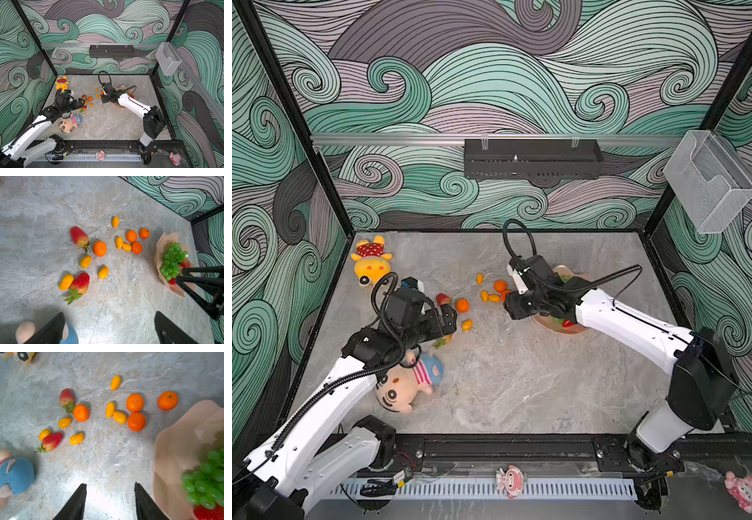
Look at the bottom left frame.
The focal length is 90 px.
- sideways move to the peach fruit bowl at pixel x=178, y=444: right: 15.1 cm
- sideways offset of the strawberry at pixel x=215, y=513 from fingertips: right: 17.6 cm
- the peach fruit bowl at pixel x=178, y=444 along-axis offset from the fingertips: 11.3 cm
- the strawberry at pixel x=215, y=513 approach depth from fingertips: 2.4 cm
